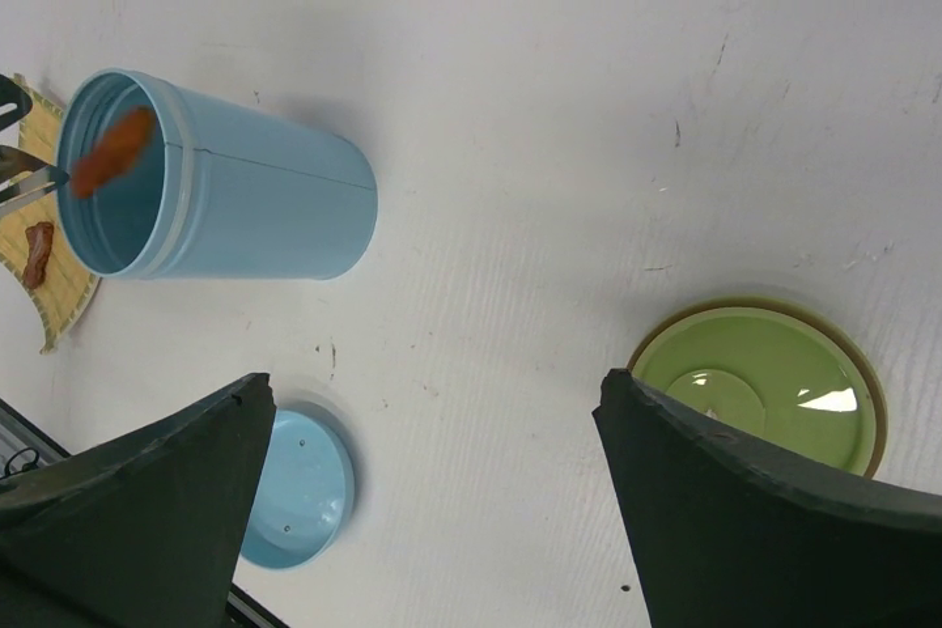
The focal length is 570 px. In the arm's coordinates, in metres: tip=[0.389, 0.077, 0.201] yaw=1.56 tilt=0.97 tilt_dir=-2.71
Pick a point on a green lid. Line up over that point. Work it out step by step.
Green lid: at (745, 356)
Going straight down, the gripper lands at: (615, 340)
Error right in the picture ≈ 0.063 m
Error up in the picture ≈ -0.004 m
Picture right, in the arm's axes = (cos(yaw), sin(yaw)) = (cos(1.56), sin(1.56)) = (0.011, 1.000)
Picture up, in the arm's axes = (-sin(yaw), cos(yaw)) = (-1.000, 0.011)
Move = error right · picture right + error up · picture up = 0.063 · (0.011, 1.000) + (-0.004) · (-1.000, 0.011) = (0.005, 0.063) m
New position = tip + move = (0.389, 0.077) + (0.005, 0.063) = (0.394, 0.140) m
Distance to move = √(0.005² + 0.063²) = 0.063 m
Lined up to begin with (within 0.02 m)? 0.063 ≥ 0.02, so no
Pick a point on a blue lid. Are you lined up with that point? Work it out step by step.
Blue lid: at (305, 489)
Going straight down, the gripper lands at: (615, 340)
Error right in the picture ≈ -0.225 m
Error up in the picture ≈ -0.121 m
Picture right, in the arm's axes = (cos(yaw), sin(yaw)) = (cos(1.56), sin(1.56)) = (0.011, 1.000)
Picture up, in the arm's axes = (-sin(yaw), cos(yaw)) = (-1.000, 0.011)
Move = error right · picture right + error up · picture up = -0.225 · (0.011, 1.000) + (-0.121) · (-1.000, 0.011) = (0.119, -0.226) m
New position = tip + move = (0.389, 0.077) + (0.119, -0.226) = (0.508, -0.149) m
Distance to move = √(0.119² + (-0.226)²) = 0.255 m
Lined up (within 0.02 m)? 0.255 ≥ 0.02, so no
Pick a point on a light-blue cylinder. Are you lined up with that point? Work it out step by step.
Light-blue cylinder: at (244, 202)
Going straight down, the gripper lands at: (615, 340)
Error right in the picture ≈ -0.161 m
Error up in the picture ≈ 0.072 m
Picture right, in the arm's axes = (cos(yaw), sin(yaw)) = (cos(1.56), sin(1.56)) = (0.011, 1.000)
Picture up, in the arm's axes = (-sin(yaw), cos(yaw)) = (-1.000, 0.011)
Move = error right · picture right + error up · picture up = -0.161 · (0.011, 1.000) + 0.072 · (-1.000, 0.011) = (-0.074, -0.160) m
New position = tip + move = (0.389, 0.077) + (-0.074, -0.160) = (0.315, -0.083) m
Distance to move = √((-0.074)² + (-0.160)²) = 0.176 m
Lined up (within 0.02 m)? 0.176 ≥ 0.02, so no
